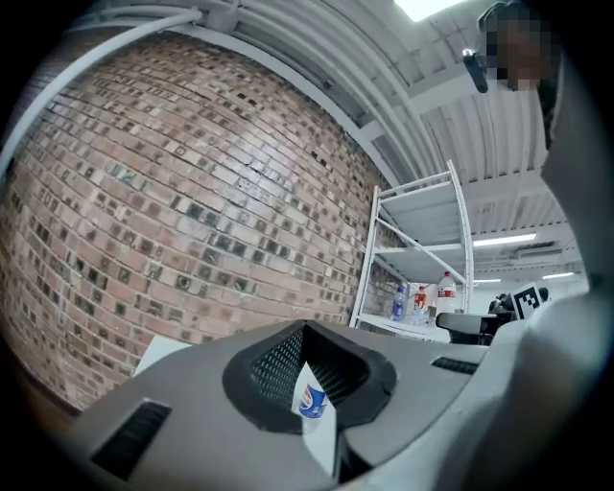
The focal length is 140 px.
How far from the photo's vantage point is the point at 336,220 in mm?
826

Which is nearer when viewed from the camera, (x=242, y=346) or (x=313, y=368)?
(x=242, y=346)

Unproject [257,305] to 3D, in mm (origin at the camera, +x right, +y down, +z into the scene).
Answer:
(-194, 245, 530)

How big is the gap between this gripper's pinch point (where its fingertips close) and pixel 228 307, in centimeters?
49.6

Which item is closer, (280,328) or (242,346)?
(242,346)

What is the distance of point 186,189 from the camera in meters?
0.412

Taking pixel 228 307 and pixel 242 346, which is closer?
pixel 242 346

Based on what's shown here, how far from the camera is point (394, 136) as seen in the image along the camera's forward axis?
3.471 feet

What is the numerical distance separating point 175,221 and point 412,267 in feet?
4.589

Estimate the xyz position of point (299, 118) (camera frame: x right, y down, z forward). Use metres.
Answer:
(-0.044, -0.791, 0.743)

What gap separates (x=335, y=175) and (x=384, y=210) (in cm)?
54.2

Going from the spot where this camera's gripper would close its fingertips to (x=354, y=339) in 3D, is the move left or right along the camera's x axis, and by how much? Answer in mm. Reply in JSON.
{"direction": "right", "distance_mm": 21}

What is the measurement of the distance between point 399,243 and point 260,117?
5.223ft

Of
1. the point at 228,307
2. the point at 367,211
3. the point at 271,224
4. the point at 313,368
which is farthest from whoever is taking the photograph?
the point at 367,211

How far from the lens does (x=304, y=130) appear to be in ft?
2.469

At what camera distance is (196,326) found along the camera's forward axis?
390mm

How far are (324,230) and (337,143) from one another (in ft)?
2.273

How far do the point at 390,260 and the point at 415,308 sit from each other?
41.0cm

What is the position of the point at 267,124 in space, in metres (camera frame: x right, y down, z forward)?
(-0.206, -0.626, 0.614)

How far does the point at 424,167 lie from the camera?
3.910 feet

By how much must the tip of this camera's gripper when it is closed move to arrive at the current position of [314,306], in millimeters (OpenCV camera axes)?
(29, 261, 576)

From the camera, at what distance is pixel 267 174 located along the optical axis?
0.602 meters

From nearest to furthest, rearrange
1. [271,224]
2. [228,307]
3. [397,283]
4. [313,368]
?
[313,368] < [228,307] < [271,224] < [397,283]

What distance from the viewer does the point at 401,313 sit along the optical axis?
74.4cm

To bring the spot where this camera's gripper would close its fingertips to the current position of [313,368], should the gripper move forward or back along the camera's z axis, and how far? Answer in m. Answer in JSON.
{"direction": "back", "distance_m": 0.025}

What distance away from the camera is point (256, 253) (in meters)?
0.551

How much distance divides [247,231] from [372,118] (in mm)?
1769
